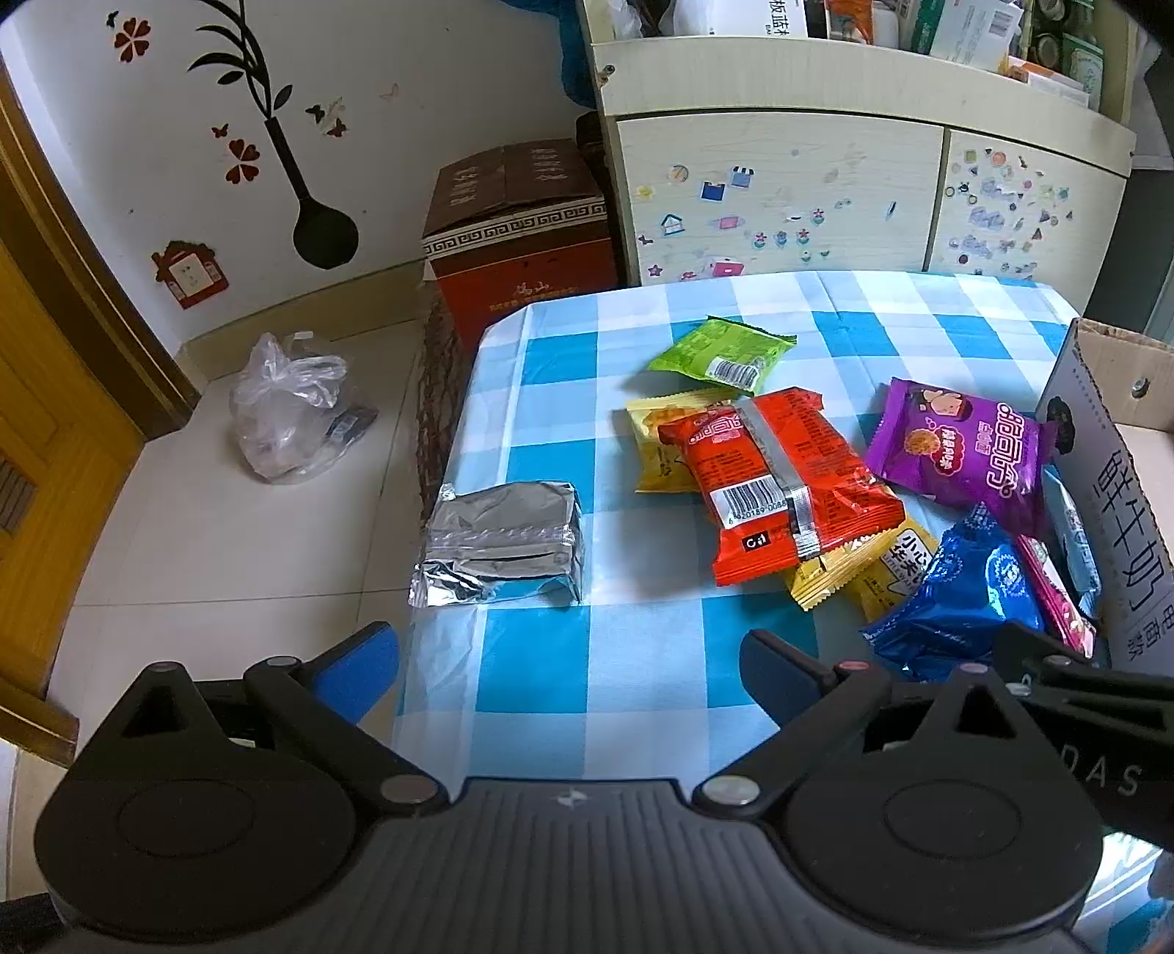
Question: What gripper opening do I need for the silver foil packet seen at [511, 541]?
A: 3.2 inches
B: 4.7 inches
Answer: A

Question: For my depth test, please say which of the red-brown box seen at [515, 230] and the silver foil packet seen at [511, 541] is the farther object.
A: the silver foil packet
B: the red-brown box
Answer: B

Question: If you measured from the camera, would the plastic bag seen at [295, 409] or the green packet seen at [727, 352] be closer?
A: the green packet
B: the plastic bag
Answer: A

